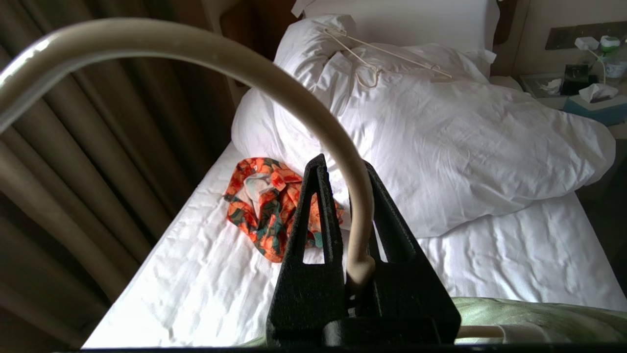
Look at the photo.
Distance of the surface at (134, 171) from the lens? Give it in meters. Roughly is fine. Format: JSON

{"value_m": 1.5}

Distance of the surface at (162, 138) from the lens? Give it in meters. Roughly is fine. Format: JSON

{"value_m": 1.7}

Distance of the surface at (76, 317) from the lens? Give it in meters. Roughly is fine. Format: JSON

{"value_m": 1.4}

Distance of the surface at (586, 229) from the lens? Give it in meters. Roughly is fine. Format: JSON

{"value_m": 0.8}

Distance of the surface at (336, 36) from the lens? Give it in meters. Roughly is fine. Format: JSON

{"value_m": 0.9}

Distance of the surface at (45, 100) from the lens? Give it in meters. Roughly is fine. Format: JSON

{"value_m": 1.2}

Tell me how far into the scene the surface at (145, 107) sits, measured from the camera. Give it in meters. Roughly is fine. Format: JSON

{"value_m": 1.6}

